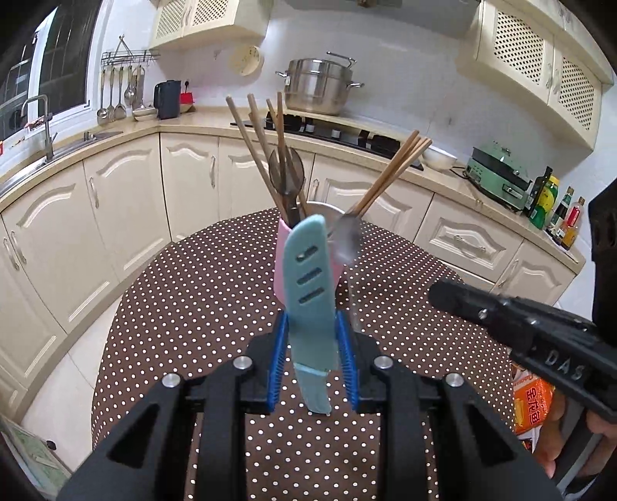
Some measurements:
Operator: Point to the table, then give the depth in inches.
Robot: x=174, y=293, 10.3 inches
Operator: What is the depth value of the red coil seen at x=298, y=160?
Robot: The camera can't see the red coil from here.
